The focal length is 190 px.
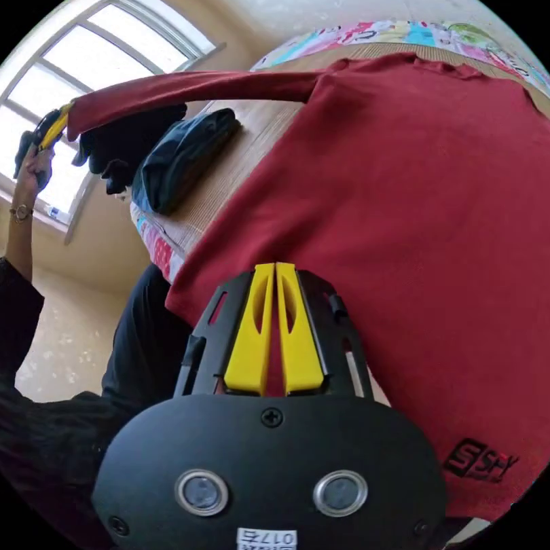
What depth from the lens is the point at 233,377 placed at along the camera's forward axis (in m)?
0.06

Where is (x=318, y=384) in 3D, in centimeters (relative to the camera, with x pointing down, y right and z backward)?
(3.8, 1.5, -5.9)

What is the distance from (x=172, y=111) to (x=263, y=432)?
712mm

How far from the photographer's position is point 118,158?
0.37m

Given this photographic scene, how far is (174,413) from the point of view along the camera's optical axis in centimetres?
4.3

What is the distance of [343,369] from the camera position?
0.205 feet

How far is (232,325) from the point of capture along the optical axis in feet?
0.26

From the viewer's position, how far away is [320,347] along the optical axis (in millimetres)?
70

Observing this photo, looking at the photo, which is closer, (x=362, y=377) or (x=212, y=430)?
(x=212, y=430)

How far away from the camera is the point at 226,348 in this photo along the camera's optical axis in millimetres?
70

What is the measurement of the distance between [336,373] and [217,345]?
0.151 feet

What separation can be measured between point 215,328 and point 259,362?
0.02m

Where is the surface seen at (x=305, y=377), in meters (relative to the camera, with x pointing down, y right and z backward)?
(0.036, 0.011, -0.061)

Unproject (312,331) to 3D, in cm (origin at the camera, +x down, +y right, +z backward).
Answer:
(2.3, 1.6, -7.7)

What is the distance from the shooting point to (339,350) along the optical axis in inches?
2.73

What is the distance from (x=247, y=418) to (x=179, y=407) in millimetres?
21

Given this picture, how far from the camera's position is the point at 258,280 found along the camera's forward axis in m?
0.10

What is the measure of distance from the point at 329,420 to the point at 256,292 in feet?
0.22

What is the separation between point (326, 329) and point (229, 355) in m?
0.04

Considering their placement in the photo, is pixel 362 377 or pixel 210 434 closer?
pixel 210 434
